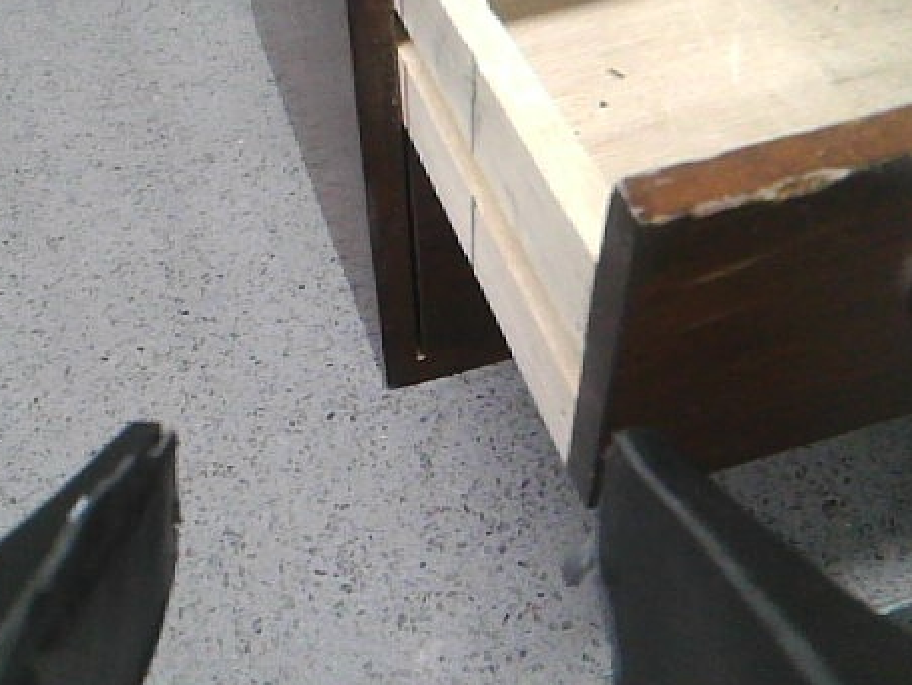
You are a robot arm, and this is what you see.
### How far away along the pointing direction is the drawer located at <750, 316> from the gripper fingertips, in centimetres? No need to be exact. Just the number.
4

### Which side of the fingers is the drawer located at <750, 316> on, and how far over, in centimetres? No need to be exact. Just the number. Use signs: + is right.
6

